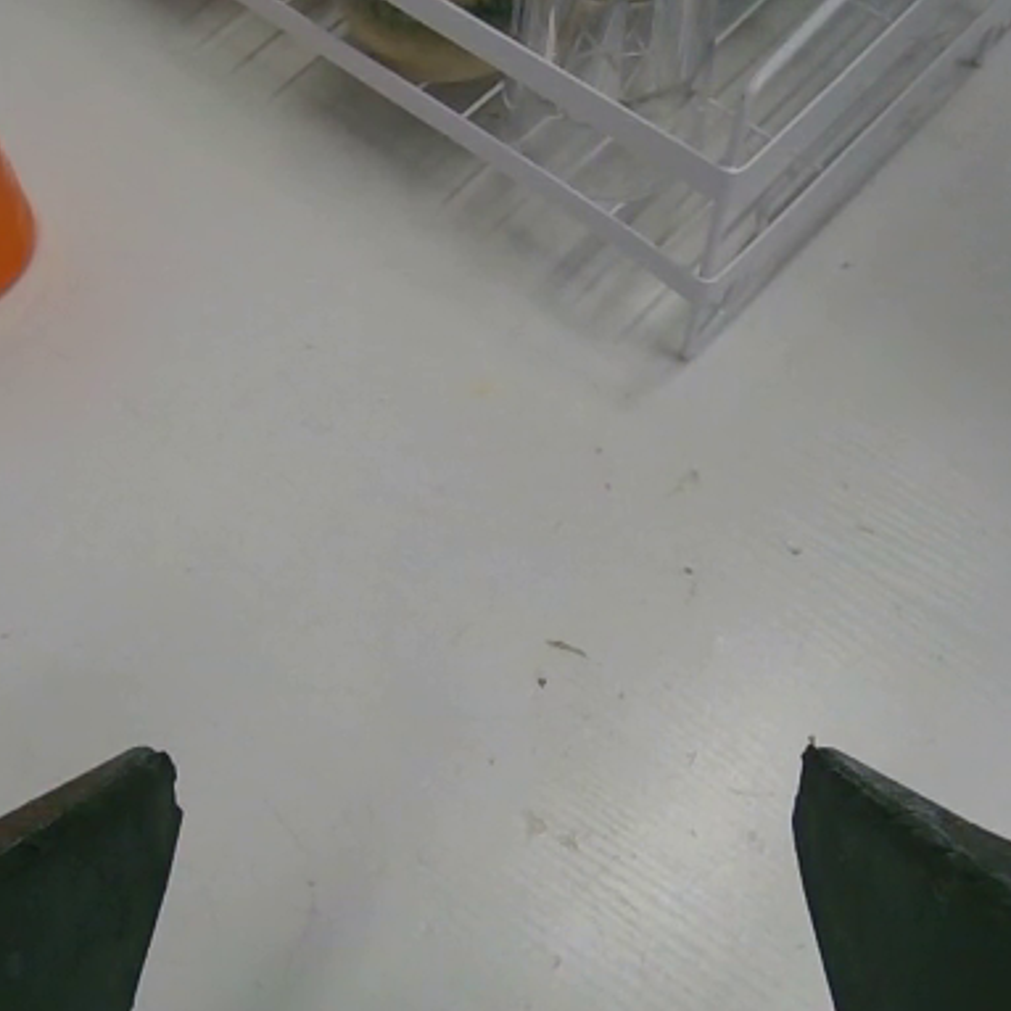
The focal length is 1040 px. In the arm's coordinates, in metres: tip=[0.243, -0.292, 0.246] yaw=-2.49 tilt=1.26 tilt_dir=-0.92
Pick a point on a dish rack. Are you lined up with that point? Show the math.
Dish rack: pixel (830, 101)
Where the gripper would land if lowered vertically: (502, 938)
Error right in the image ≈ 0.113 m
Error up in the image ≈ 0.267 m
Image right, in the arm's axes = (cos(yaw), sin(yaw)) = (cos(-2.49), sin(-2.49)) = (-0.795, -0.606)
Image up, in the arm's axes = (-sin(yaw), cos(yaw)) = (0.606, -0.795)
Move = error right * image right + error up * image up = 0.113 * (-0.795, -0.606) + 0.267 * (0.606, -0.795) = (0.072, -0.281) m
Goal = tip + move = (0.243, -0.292) + (0.072, -0.281) = (0.315, -0.573) m
Length of the move = sqrt(0.072^2 + (-0.281)^2) = 0.290 m
Lined up (within 0.02 m)? 0.290 >= 0.02, so no
